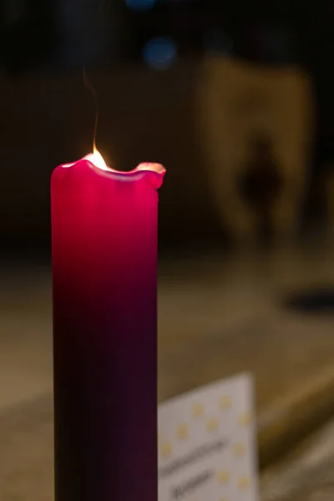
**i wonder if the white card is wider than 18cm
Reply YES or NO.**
NO.

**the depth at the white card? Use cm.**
92.9cm.

